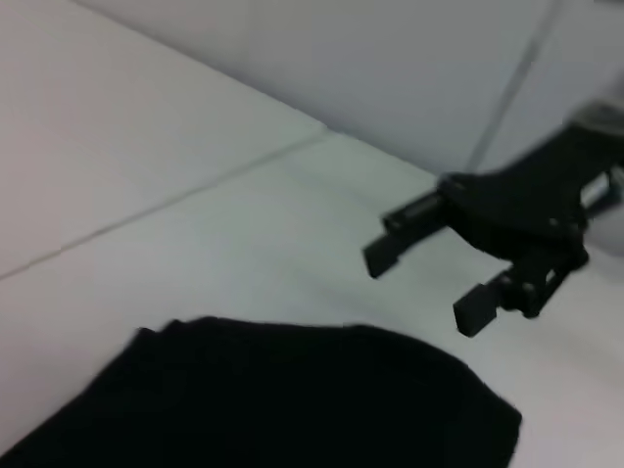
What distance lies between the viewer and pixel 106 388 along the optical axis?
1.106 feet

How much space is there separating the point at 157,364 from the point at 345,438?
0.12 meters

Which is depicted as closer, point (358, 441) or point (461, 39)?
point (358, 441)

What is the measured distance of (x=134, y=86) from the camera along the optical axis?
0.77 metres

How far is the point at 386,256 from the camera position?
14.79 inches

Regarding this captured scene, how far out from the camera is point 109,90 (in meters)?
0.73

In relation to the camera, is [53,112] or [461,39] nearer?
[53,112]

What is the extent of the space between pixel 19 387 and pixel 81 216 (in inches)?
7.35

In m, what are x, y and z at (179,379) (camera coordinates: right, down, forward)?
(-0.079, 0.087, 0.357)

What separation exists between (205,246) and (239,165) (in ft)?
0.59

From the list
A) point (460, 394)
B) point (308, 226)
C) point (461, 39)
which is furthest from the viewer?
point (461, 39)

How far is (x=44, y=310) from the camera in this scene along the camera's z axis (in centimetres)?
38.6

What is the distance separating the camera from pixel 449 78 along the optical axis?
81.0 centimetres

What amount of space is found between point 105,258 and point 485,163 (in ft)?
1.84

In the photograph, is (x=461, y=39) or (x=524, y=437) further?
(x=461, y=39)

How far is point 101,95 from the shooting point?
0.71 m

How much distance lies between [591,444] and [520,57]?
0.50m

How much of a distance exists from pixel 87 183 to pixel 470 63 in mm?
516

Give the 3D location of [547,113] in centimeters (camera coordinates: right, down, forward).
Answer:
(30.2, -15.6, 77.9)

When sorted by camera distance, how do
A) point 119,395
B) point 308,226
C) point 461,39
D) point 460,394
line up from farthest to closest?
point 461,39 > point 308,226 > point 460,394 > point 119,395

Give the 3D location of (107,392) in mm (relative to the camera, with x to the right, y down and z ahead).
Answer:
(-114, 89, 335)

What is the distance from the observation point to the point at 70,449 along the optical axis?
0.985 ft

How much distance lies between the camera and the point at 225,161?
66.4 cm
